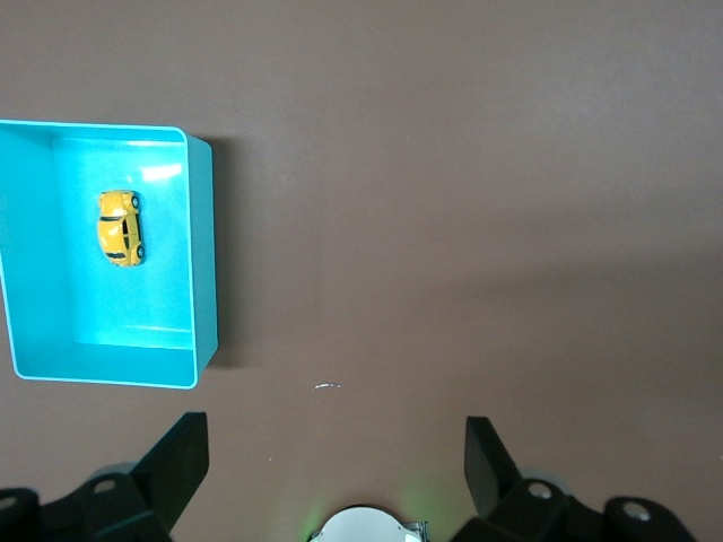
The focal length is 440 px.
If I poke the yellow beetle car on its left side, will it slide toward the centre of the photo?
yes
If the camera had to dodge the teal bin at 96,321, which way should it dodge, right or left?
right
Suppose the image is mirrored across its horizontal midline. Is the yellow beetle car then left or right of centre?
left
